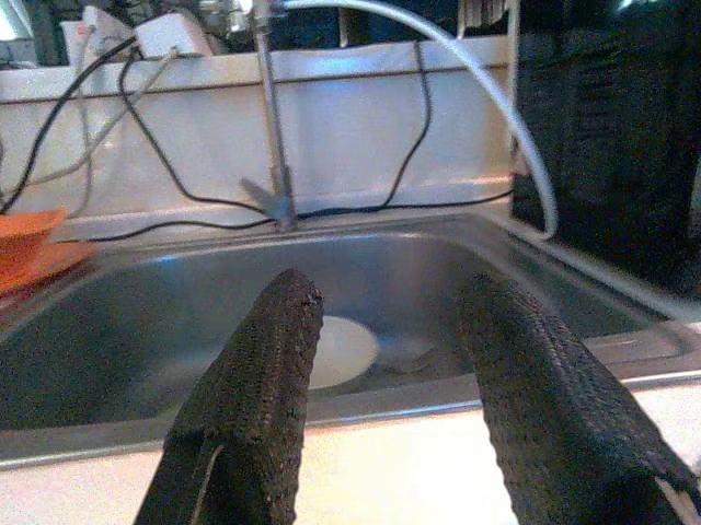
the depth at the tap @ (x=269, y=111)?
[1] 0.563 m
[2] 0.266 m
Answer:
[1] 0.563 m
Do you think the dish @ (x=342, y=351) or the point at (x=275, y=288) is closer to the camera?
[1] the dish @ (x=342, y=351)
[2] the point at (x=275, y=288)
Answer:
[2] the point at (x=275, y=288)
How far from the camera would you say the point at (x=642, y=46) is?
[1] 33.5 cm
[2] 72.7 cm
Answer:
[1] 33.5 cm
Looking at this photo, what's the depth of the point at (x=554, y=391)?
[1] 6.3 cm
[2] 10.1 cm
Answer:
[1] 6.3 cm
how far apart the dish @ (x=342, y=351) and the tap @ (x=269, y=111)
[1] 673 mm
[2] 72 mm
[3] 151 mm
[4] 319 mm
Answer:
[4] 319 mm
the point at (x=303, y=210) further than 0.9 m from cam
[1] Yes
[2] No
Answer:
[2] No
